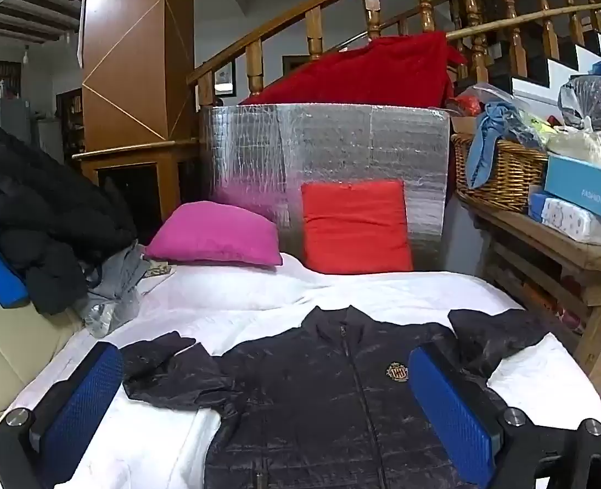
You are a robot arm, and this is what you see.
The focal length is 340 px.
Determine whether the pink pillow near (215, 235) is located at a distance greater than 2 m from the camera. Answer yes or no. no
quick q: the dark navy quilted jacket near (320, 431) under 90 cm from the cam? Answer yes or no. yes
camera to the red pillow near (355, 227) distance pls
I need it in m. 1.183
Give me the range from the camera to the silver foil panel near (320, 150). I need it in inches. 49.0
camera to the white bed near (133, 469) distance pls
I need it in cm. 36.3
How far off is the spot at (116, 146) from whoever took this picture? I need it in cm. 102.5
